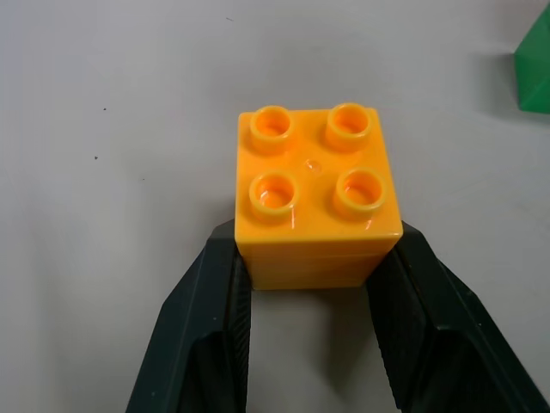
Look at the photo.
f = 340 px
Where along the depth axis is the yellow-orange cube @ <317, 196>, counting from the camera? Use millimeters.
72 mm.
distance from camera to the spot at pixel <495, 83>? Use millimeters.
Depth: 131 mm.
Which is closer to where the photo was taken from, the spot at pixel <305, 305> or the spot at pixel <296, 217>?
The spot at pixel <296, 217>, it seems.
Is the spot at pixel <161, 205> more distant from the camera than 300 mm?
no
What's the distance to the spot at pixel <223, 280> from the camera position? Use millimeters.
Depth: 66 mm.
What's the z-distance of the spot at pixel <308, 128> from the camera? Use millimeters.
The spot at pixel <308, 128> sits about 80 mm away.
